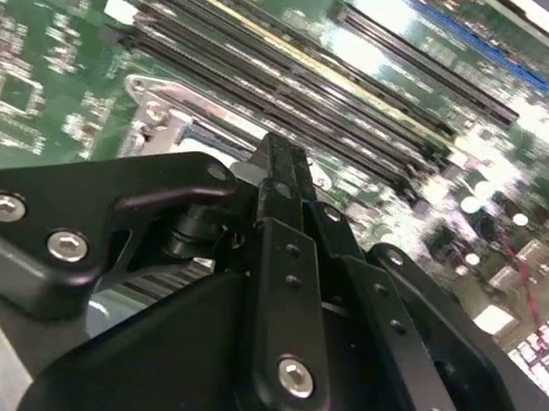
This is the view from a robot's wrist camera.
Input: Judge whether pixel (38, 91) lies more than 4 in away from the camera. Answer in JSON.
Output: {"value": true}
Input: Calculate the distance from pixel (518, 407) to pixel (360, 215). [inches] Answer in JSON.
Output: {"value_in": 5.4}
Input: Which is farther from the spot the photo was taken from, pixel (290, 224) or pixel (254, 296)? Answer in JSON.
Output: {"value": "pixel (290, 224)"}
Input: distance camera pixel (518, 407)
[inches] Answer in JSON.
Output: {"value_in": 3.3}
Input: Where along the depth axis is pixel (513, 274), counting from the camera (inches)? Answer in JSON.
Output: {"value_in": 9.0}
